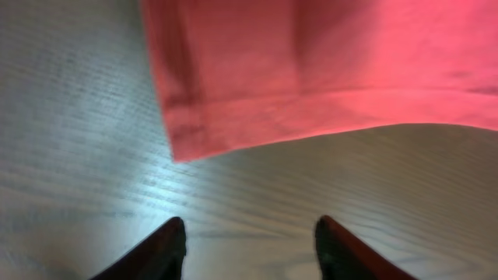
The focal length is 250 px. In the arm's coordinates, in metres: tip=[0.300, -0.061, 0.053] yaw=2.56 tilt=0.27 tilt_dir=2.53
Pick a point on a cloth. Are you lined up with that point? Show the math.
Cloth: at (278, 70)
Where the gripper would land: (220, 148)
Gap right in the image ≈ 0.034 m
Gap up in the image ≈ 0.046 m
Image right, in the arm's axes = (cos(yaw), sin(yaw)) = (cos(2.56), sin(2.56)) = (-0.836, 0.549)
Image up, in the arm's axes = (-sin(yaw), cos(yaw)) = (-0.549, -0.836)
Move = gap right × image right + gap up × image up = 0.034 × (-0.836, 0.549) + 0.046 × (-0.549, -0.836) = (-0.054, -0.020) m
Target = tip + move = (0.300, -0.061) + (-0.054, -0.020) = (0.246, -0.081) m
Distance to move = √((-0.054)² + (-0.020)²) = 0.058 m
Lined up (within 0.02 m)? 0.058 ≥ 0.02, so no
